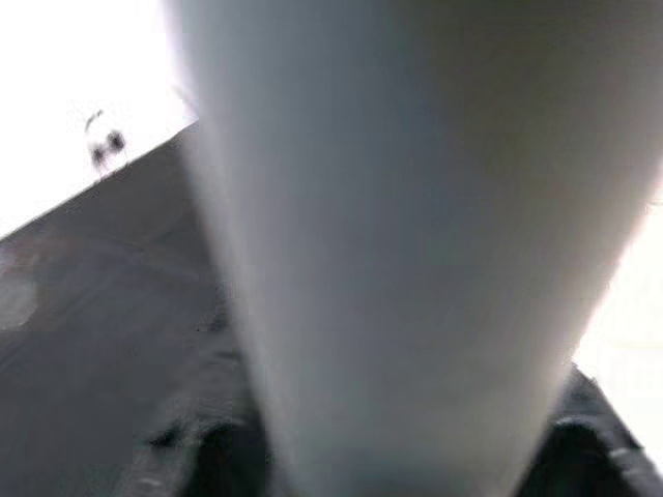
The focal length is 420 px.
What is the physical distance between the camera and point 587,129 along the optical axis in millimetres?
39

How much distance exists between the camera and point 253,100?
44 millimetres

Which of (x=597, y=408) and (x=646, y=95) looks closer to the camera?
(x=646, y=95)

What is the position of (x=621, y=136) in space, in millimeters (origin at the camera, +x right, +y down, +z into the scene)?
(28, -10, 41)

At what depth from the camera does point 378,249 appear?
4.8cm

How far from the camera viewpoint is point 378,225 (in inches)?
1.82

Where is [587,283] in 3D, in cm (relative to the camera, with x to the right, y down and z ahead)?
(3.1, 0.5, 5.1)

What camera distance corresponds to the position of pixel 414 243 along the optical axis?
46 millimetres

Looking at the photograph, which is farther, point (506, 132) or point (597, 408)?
point (597, 408)

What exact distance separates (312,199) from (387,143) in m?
0.011

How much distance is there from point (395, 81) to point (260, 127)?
0.61 inches

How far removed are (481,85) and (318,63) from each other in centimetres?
1.5

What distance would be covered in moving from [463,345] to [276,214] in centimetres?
3.0

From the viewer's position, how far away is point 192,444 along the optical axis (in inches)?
2.27

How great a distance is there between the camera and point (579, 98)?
38mm

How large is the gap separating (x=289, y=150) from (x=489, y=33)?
22 millimetres

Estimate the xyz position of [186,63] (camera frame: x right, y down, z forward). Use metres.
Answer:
(-0.017, -0.021, 0.048)

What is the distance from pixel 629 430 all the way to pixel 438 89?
0.189 ft

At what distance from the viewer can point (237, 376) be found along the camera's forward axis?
6.5cm

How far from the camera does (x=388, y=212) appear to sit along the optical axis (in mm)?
45
